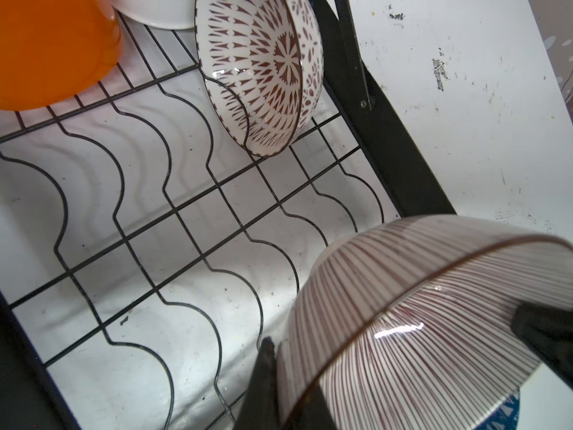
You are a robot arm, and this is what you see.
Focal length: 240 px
distance from camera to the spot at x=493, y=157 in cm? 33.8
How much farther into the scene does the spot at x=470, y=213 lie than the spot at x=252, y=96 in cm? 9.8
How much distance separates the camera from the spot at x=4, y=345 in cm? 12.3
Need depth of the spot at x=256, y=91 from the camera. Measure in cm. 20.4
Give me the range from the camera to the spot at x=566, y=407. Measure in cm. 30.0
What is the depth value of the spot at x=361, y=70 in cm? 19.2
